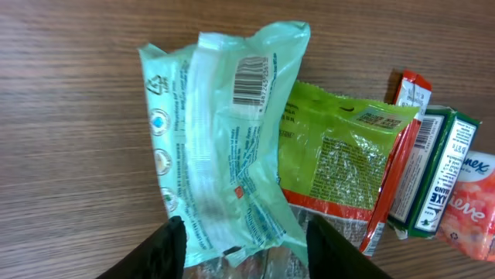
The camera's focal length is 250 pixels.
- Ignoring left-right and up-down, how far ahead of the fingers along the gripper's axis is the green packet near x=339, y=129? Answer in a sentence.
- Along where the gripper points, the separation between its tips and the green packet near x=339, y=129 is 74 mm.
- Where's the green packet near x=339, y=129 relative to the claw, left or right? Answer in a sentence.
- To reach the green packet near x=339, y=129, the hand has to go right.
